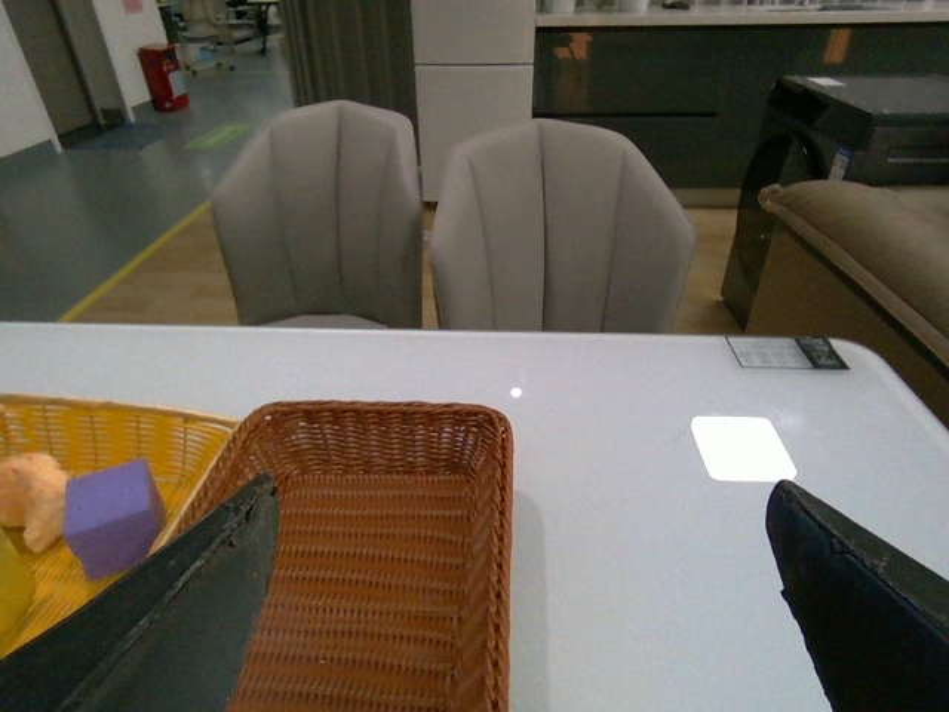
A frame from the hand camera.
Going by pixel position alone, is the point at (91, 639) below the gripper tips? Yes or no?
Yes
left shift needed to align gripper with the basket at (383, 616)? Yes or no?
Yes
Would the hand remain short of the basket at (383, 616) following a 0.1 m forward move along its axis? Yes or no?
Yes
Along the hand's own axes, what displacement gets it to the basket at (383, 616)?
Left: 0.076 m; down: 0.309 m; forward: 0.206 m
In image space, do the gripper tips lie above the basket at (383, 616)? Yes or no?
Yes
